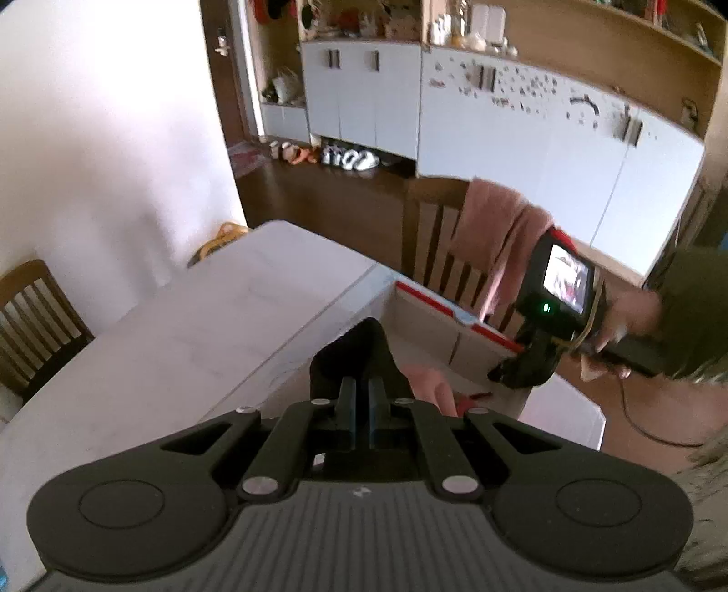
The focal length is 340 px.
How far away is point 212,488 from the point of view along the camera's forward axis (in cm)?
5.5

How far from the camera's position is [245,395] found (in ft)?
1.47

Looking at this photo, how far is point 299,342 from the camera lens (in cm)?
50.8

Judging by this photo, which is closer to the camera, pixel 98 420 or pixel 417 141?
pixel 98 420

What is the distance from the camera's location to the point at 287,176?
8.019 feet

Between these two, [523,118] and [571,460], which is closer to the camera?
[571,460]

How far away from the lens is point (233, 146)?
2.85m

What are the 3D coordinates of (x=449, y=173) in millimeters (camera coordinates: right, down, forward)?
(569, -829, 2019)

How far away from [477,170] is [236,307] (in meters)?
1.80

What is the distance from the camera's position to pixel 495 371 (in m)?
0.40

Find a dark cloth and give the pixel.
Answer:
[352,350]

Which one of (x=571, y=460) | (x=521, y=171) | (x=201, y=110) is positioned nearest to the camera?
(x=571, y=460)

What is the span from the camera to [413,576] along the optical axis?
37 millimetres

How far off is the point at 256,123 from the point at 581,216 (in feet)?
9.12

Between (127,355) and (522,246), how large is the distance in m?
0.82

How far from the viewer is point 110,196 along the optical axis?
91.9cm

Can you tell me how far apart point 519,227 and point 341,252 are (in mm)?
392

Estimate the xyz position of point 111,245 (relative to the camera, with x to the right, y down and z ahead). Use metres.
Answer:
(-0.924, -0.215, 1.004)
